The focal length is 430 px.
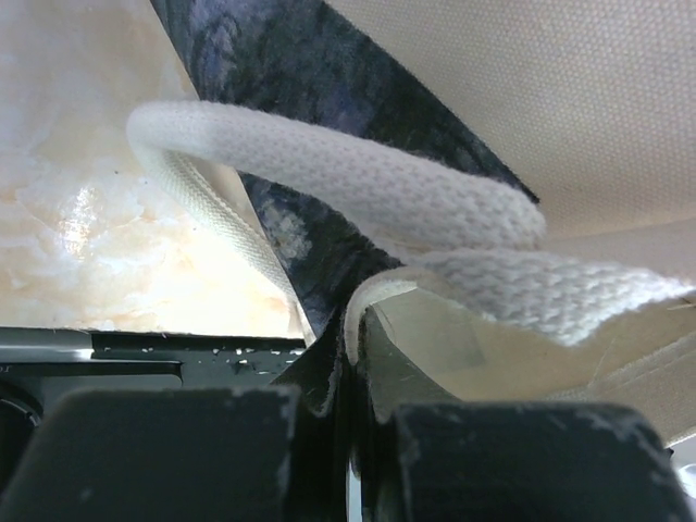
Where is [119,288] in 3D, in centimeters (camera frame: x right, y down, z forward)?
(-12.2, 1.4, 21.9)

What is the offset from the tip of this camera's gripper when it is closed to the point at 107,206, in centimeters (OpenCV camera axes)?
(-11.7, -4.5, 5.0)

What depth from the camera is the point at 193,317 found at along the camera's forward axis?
0.248 meters

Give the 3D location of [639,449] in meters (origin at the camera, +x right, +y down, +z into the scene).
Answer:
(0.021, 0.014, 0.031)

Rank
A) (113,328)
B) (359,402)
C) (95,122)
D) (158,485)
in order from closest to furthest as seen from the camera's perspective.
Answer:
(158,485), (359,402), (95,122), (113,328)

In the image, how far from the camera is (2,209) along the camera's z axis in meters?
0.180

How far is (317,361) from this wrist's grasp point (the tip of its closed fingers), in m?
0.054

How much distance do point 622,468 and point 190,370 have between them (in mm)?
266

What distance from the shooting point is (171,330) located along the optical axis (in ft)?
0.803

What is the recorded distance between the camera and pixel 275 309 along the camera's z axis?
10.79 inches

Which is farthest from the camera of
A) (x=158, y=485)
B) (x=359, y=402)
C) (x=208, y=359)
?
(x=208, y=359)

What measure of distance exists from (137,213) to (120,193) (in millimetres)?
13

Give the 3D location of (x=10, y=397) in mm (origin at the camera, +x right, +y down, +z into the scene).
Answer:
(-168, 66, 205)

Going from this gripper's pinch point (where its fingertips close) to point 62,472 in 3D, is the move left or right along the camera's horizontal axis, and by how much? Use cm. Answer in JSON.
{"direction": "left", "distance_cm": 2.2}

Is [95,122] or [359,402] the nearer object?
[359,402]

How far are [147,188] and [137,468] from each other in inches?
7.84

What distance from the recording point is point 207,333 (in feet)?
0.845

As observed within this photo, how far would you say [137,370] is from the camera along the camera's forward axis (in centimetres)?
24.3

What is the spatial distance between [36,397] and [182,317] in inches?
3.10

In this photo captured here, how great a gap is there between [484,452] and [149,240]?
219 mm

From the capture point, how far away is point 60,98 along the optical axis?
0.172 meters

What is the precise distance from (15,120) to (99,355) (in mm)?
123

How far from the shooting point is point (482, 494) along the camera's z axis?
0.029 m

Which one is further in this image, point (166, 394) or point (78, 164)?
point (78, 164)

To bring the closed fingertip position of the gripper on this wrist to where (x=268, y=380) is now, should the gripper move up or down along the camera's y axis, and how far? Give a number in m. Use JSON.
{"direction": "down", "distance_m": 0.064}

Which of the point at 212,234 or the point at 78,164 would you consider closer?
the point at 78,164

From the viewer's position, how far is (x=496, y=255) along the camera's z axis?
0.077 metres
